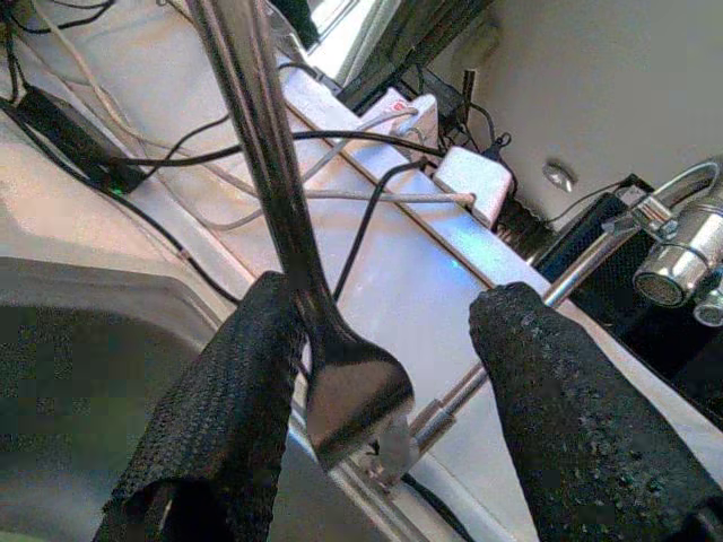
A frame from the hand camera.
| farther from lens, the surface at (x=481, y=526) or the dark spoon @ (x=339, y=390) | The surface at (x=481, y=526) |
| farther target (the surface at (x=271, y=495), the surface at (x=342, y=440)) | The surface at (x=342, y=440) |
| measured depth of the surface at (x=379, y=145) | 454 mm |
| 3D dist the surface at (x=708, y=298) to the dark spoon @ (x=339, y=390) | 176 mm |
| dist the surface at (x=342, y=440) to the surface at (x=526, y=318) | 55 mm |
